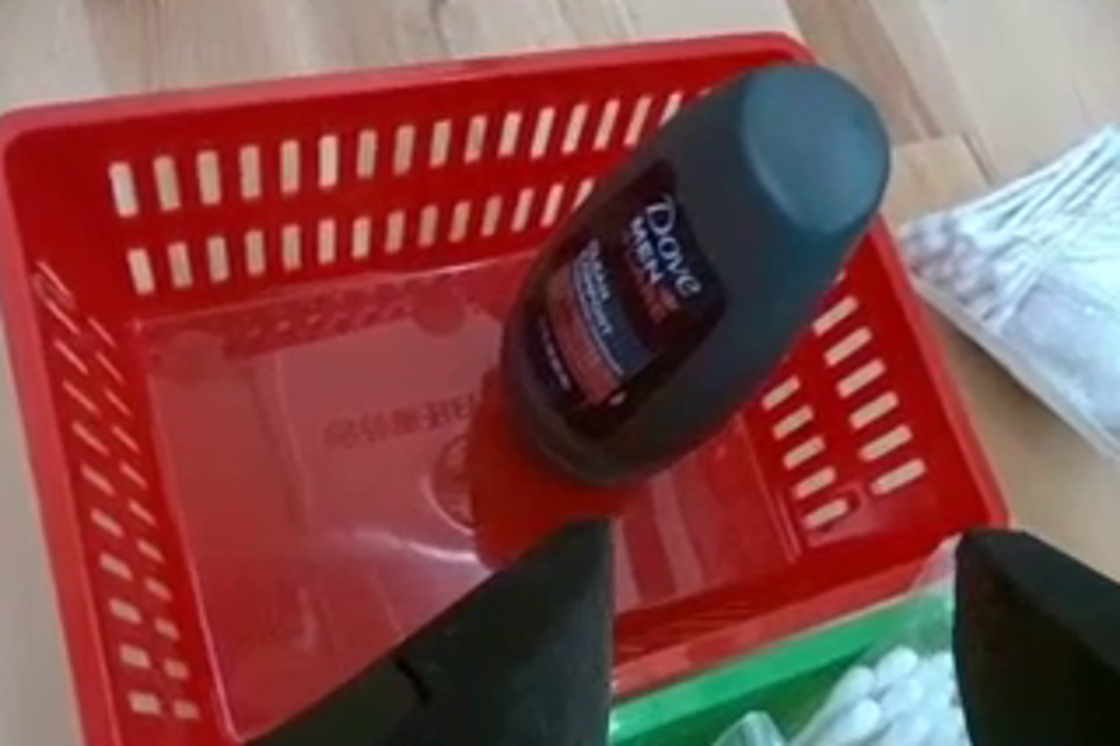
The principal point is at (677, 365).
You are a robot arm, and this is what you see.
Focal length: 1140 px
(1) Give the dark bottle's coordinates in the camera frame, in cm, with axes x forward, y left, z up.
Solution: [16.9, -0.2, 1.5]
